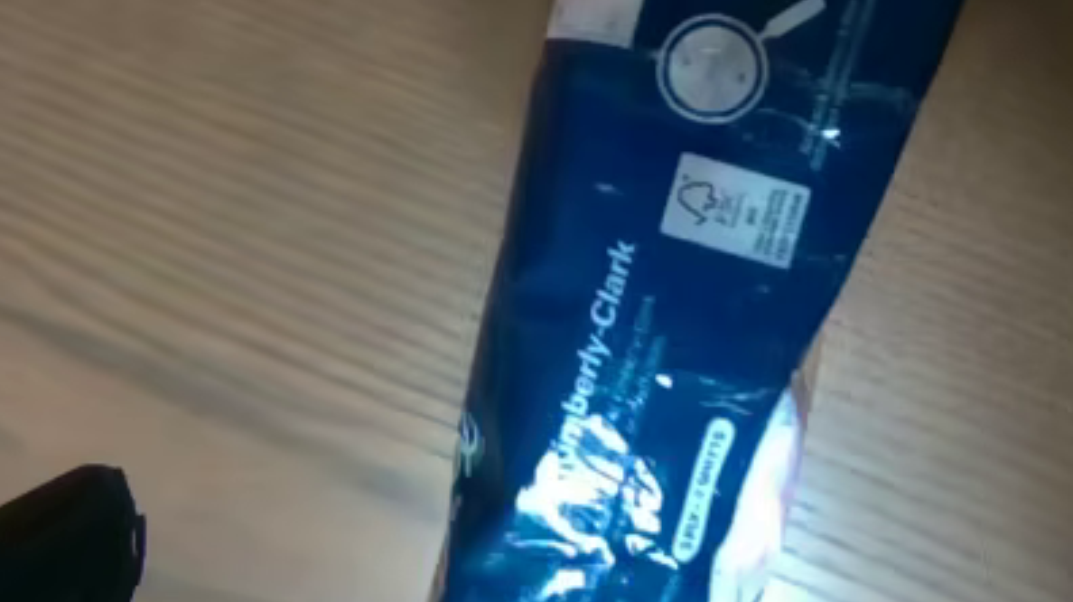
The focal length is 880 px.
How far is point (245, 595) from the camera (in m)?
0.249
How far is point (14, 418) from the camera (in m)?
0.255
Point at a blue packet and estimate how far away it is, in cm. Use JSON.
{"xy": [735, 207], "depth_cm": 14.4}
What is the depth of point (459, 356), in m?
0.231
